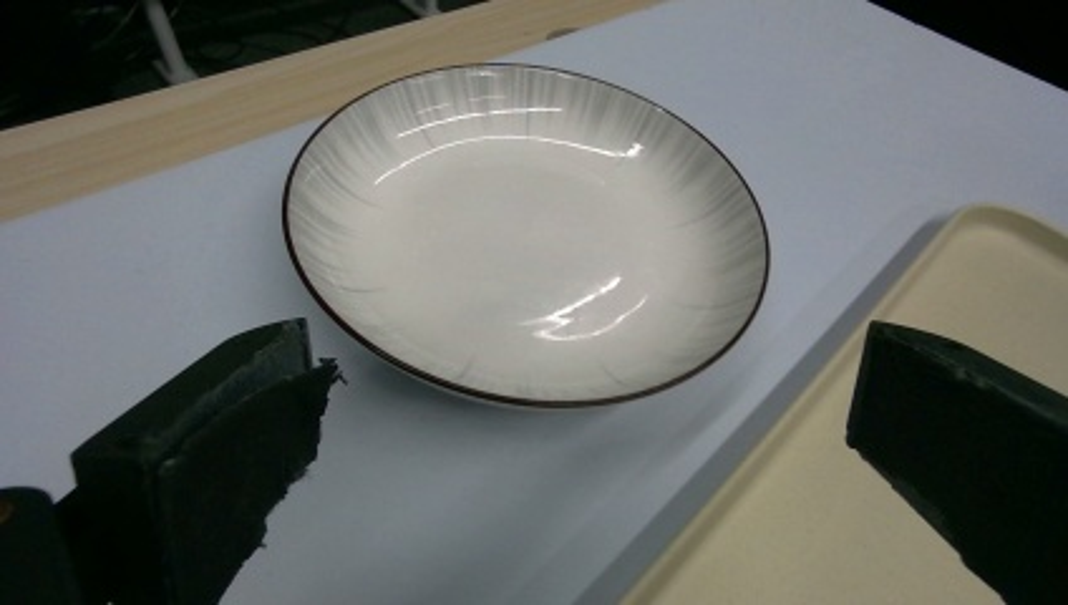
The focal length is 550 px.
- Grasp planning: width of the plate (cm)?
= 17.6
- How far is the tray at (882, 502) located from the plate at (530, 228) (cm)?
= 16.8
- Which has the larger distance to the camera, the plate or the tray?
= plate
